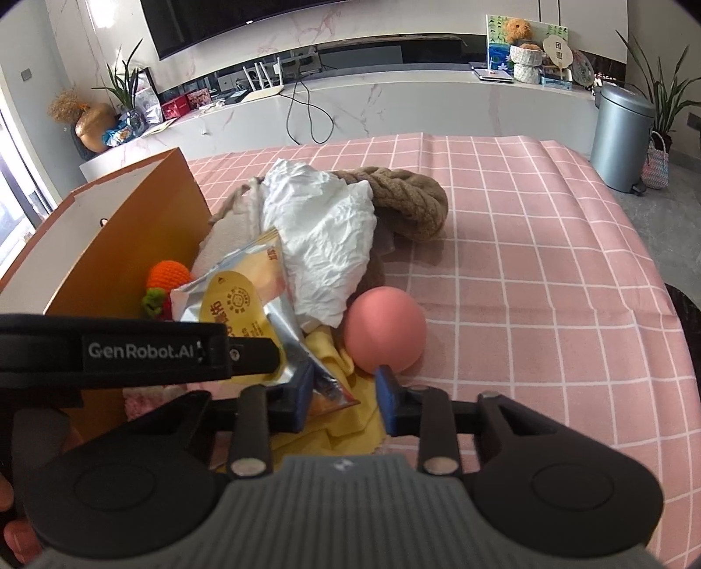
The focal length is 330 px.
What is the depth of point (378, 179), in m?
0.242
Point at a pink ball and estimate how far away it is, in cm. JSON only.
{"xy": [385, 323], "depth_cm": 18.3}
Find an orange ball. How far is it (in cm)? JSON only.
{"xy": [166, 275], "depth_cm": 22.9}
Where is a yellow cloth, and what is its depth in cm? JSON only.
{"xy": [354, 429], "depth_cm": 17.3}
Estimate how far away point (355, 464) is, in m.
0.055
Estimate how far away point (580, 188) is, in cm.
31.2
